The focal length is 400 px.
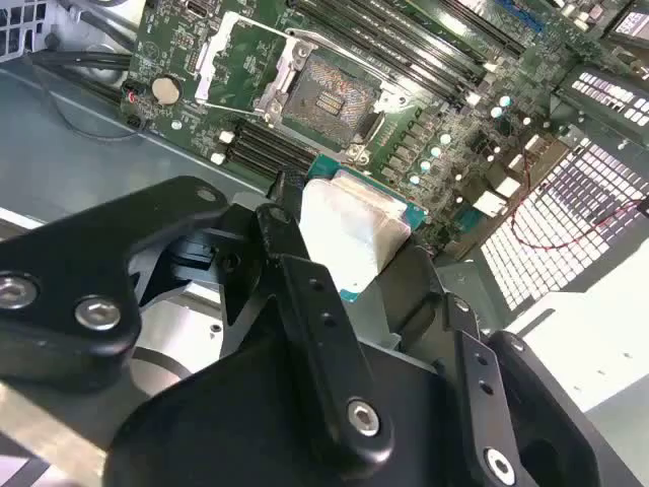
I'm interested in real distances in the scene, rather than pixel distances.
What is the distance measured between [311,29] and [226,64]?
6.7 cm

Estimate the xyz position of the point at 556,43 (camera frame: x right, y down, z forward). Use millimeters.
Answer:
(164, -139, 279)

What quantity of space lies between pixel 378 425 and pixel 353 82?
0.906 ft

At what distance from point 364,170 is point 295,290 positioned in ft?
0.890

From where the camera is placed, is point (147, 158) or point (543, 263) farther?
point (147, 158)

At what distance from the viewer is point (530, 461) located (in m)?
0.093

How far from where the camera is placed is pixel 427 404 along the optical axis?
0.264 ft

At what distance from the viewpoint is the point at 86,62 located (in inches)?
11.85

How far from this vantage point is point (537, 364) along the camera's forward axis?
0.106m

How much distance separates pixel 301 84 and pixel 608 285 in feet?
0.771

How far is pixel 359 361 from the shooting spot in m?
0.072

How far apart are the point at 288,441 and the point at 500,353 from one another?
0.072 metres

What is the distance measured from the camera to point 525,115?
30.8cm

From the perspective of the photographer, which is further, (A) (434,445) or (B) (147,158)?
(B) (147,158)

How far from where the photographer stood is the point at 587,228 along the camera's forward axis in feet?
0.809

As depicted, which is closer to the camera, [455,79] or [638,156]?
[638,156]

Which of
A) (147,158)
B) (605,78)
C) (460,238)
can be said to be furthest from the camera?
(460,238)

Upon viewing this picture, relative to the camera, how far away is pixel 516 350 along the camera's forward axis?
0.353 feet

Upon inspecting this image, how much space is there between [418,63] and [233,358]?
277 millimetres

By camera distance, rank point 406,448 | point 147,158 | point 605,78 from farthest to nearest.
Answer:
point 147,158
point 605,78
point 406,448

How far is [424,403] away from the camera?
3.16 inches

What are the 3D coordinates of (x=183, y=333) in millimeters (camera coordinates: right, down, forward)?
(-144, 95, 414)

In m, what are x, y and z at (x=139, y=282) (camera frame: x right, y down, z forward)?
(-0.039, 0.009, 0.085)
